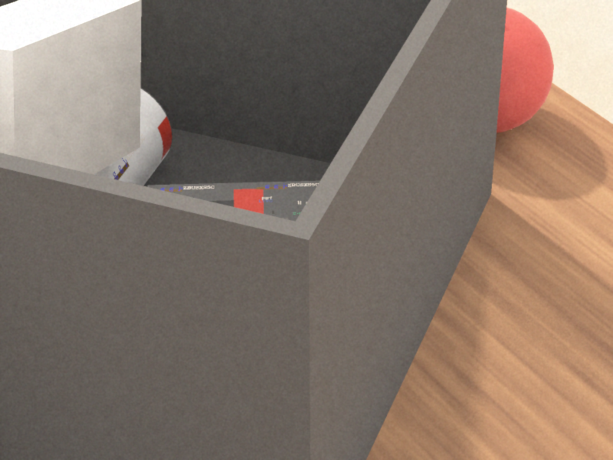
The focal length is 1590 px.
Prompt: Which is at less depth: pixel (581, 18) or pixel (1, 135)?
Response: pixel (1, 135)

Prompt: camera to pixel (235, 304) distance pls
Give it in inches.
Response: 21.4

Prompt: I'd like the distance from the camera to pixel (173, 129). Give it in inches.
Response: 33.4

